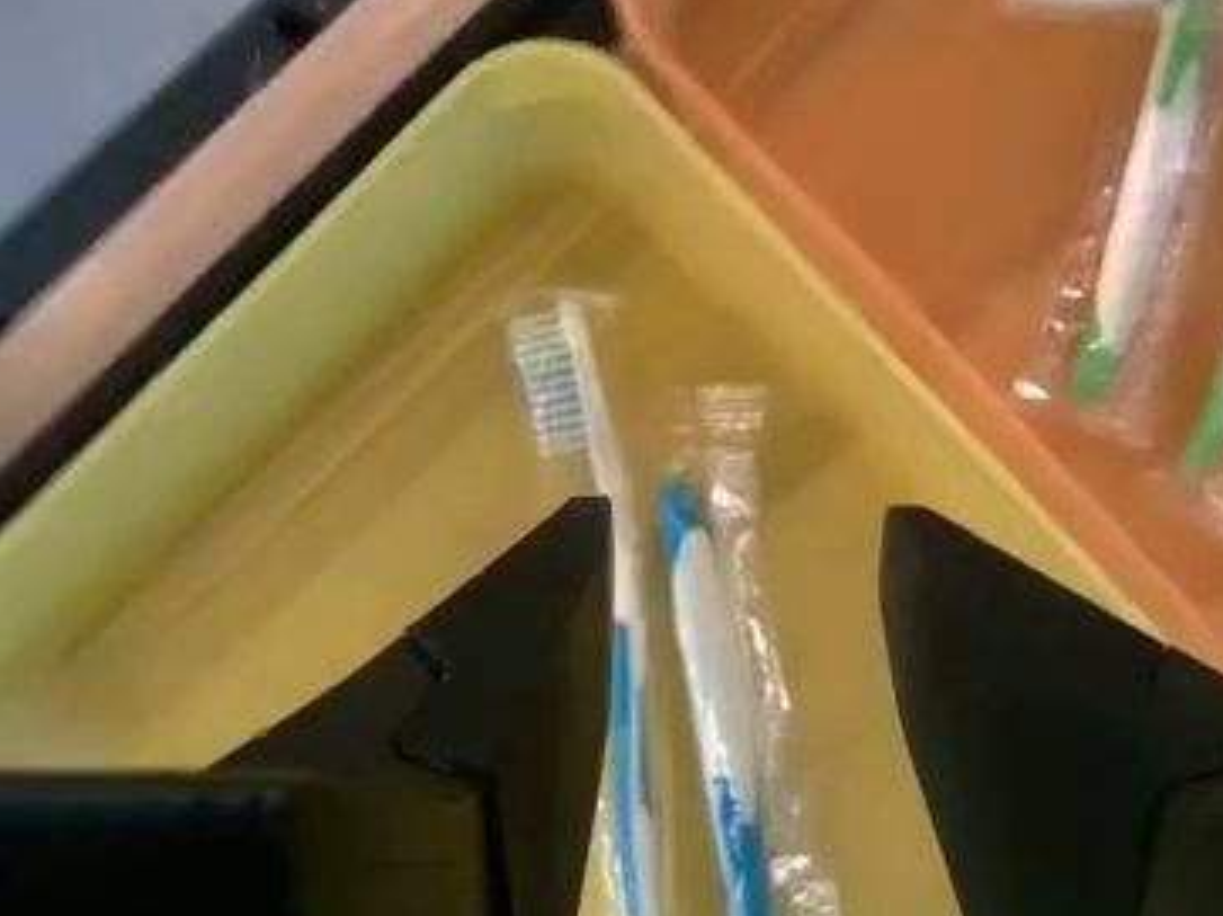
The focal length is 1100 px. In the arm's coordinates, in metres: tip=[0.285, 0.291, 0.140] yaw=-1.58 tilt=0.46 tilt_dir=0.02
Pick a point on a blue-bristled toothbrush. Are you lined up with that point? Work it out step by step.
Blue-bristled toothbrush: pixel (707, 630)
Where the gripper would land: (715, 538)
Gap right in the image: about -0.002 m
Gap up in the image: about -0.018 m
Image right, in the arm's axes = (cos(yaw), sin(yaw)) = (cos(-1.58), sin(-1.58)) = (-0.009, -1.000)
Image up, in the arm's axes = (-sin(yaw), cos(yaw)) = (1.000, -0.009)
Move = gap right * image right + gap up * image up = -0.002 * (-0.009, -1.000) + (-0.018) * (1.000, -0.009) = (-0.018, 0.002) m
Goal = tip + move = (0.285, 0.291) + (-0.018, 0.002) = (0.267, 0.293) m
Length of the move = sqrt((-0.018)^2 + 0.002^2) = 0.018 m
Lined up (within 0.02 m)? 0.018 < 0.02, so yes
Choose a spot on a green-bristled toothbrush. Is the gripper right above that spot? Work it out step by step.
Green-bristled toothbrush: pixel (1160, 157)
Where the gripper would land: (715, 538)
Gap right in the image: about 0.088 m
Gap up in the image: about 0.074 m
Image right, in the arm's axes = (cos(yaw), sin(yaw)) = (cos(-1.58), sin(-1.58)) = (-0.009, -1.000)
Image up, in the arm's axes = (-sin(yaw), cos(yaw)) = (1.000, -0.009)
Move = gap right * image right + gap up * image up = 0.088 * (-0.009, -1.000) + 0.074 * (1.000, -0.009) = (0.073, -0.089) m
Goal = tip + move = (0.285, 0.291) + (0.073, -0.089) = (0.358, 0.202) m
Length of the move = sqrt(0.073^2 + (-0.089)^2) = 0.115 m
Lined up (within 0.02 m)? 0.115 >= 0.02, so no
